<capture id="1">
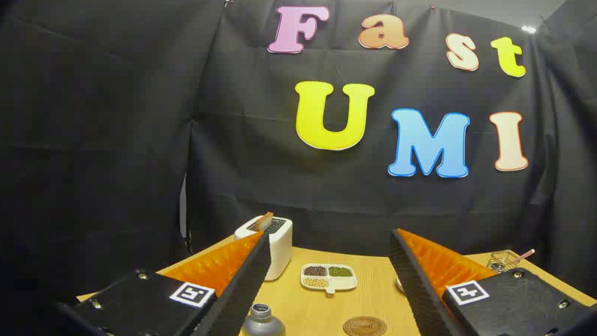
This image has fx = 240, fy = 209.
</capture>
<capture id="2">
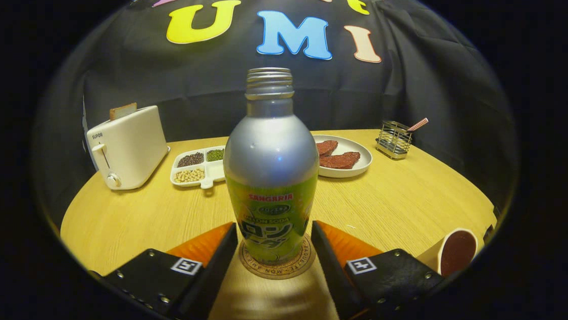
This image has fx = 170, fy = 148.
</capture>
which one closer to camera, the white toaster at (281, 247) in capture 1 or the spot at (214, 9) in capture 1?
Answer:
the white toaster at (281, 247) in capture 1
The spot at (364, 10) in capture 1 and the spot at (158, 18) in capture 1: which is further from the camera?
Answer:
the spot at (364, 10) in capture 1
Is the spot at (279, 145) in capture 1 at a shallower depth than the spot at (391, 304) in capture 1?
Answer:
no
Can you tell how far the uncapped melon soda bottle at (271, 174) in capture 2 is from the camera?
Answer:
79 mm
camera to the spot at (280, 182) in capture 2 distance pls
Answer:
81 mm
